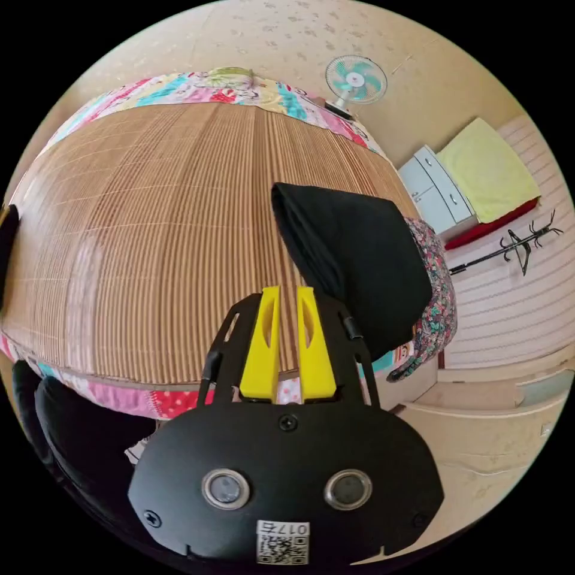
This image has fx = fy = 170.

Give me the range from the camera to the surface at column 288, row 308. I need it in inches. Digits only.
8.4
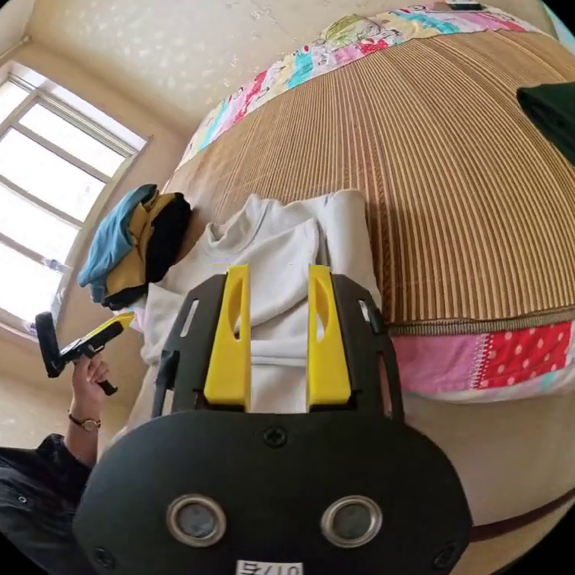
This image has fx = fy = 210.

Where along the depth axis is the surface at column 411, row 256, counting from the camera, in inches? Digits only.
8.3
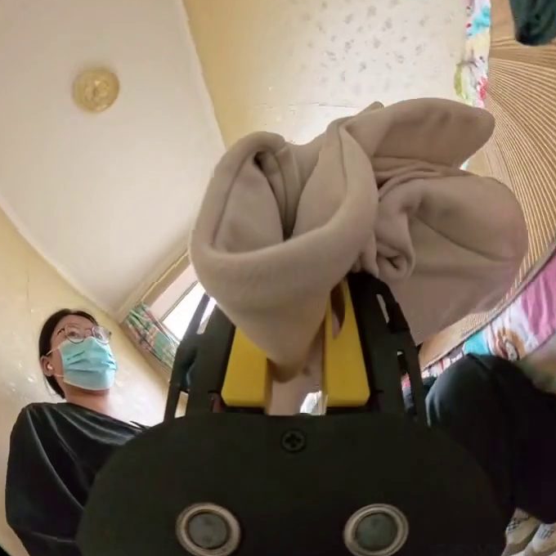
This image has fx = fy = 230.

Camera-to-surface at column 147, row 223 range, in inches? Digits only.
92.4
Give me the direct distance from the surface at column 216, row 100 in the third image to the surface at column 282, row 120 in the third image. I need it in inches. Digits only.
36.9
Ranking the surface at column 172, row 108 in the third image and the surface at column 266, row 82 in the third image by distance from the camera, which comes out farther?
surface at column 172, row 108 in the third image
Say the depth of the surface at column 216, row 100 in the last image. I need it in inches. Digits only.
83.1
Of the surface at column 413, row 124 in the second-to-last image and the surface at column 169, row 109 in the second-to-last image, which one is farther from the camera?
surface at column 169, row 109 in the second-to-last image
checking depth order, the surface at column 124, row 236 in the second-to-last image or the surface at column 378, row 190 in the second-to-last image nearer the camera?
surface at column 378, row 190 in the second-to-last image
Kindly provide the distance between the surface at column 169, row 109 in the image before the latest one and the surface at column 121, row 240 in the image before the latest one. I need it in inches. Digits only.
71.5
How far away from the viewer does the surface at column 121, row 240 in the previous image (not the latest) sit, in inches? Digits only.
16.2
